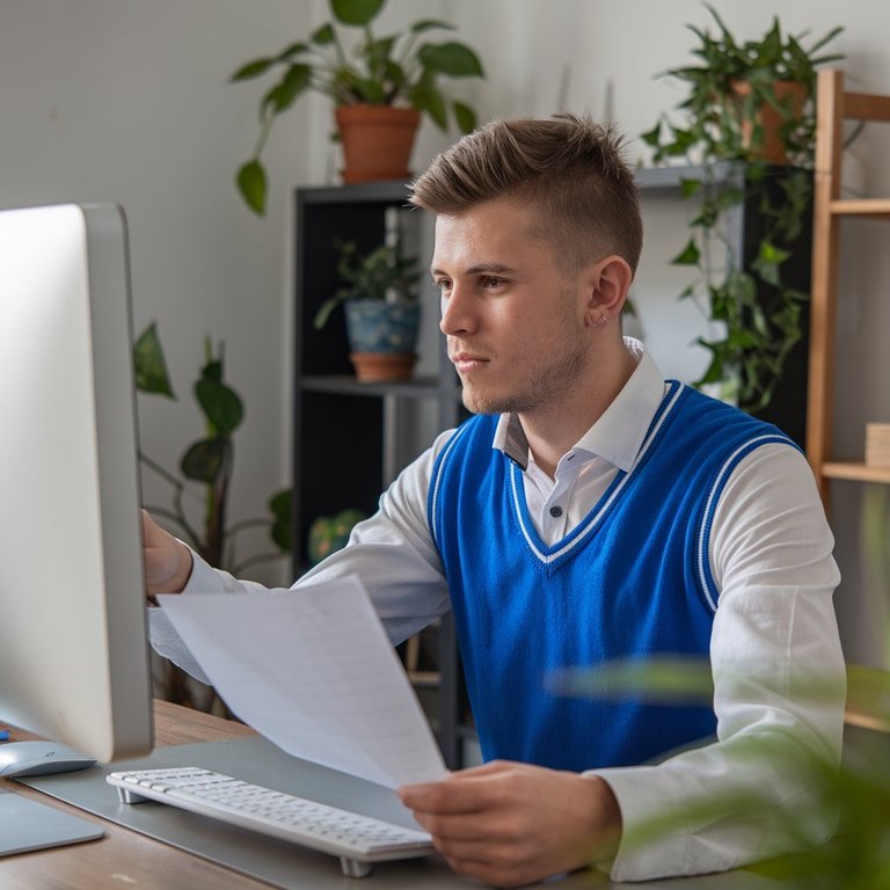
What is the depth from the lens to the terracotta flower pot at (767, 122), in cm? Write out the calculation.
Edges: (775, 81), (775, 165)
Actual span across the view ≈ 15.8 cm
Apparent span = 165 − 81 = 84 px
Focal length ≈ 1440 px
Distance = focal length × actual span ÷ apparent span = 1440 × 15.8 ÷ 84 = 270.9 cm
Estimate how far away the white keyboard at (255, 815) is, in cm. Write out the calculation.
Edges: (113, 772), (413, 858)
Actual span across the view ≈ 25.2 cm
Apparent span = √((413 − 113)² + (858 − 772)²) = 312 px
Distance = focal length × actual span ÷ apparent span = 1440 × 25.2 ÷ 312 = 116.3 cm
